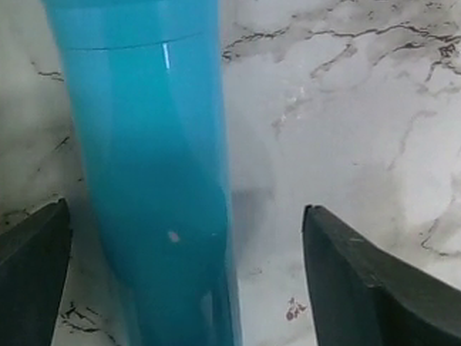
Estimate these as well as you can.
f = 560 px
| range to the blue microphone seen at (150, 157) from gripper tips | 42 mm |
